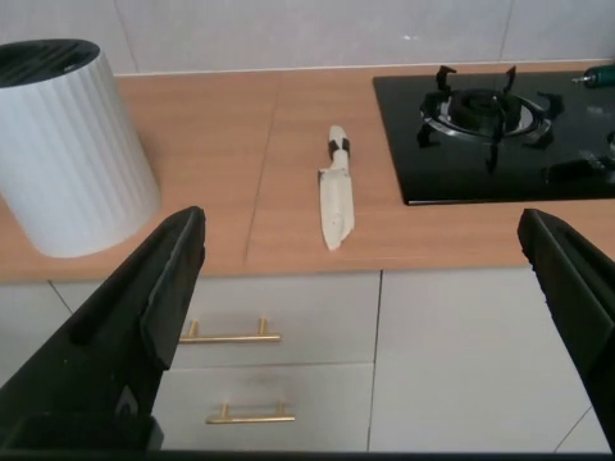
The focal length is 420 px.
The additional distance from the camera to the counter at pixel (223, 161), beyond the knife at pixel (335, 202), is 4.5 inches.
Point (433, 188) sits 21.8 inches from the camera.
From where the picture was taken, point (420, 215) is about 20.3 inches away.
The distance from the camera to point (89, 122) is 17.0 inches.
By my estimate, point (540, 30) is 33.6 inches from the camera.
The Euclidean distance from the counter at pixel (223, 161) to the knife at pixel (335, 202) measures 8.2 inches.
